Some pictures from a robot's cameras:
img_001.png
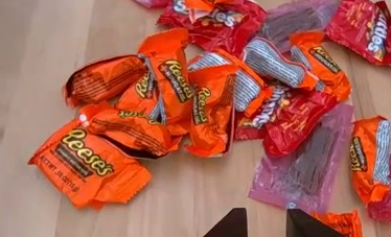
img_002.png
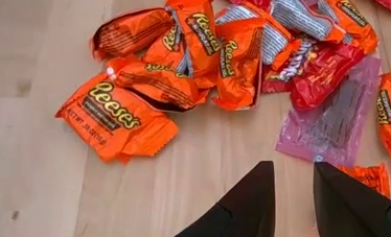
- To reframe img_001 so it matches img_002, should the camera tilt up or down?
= down
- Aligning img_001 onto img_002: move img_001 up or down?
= up
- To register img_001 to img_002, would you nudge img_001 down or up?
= up
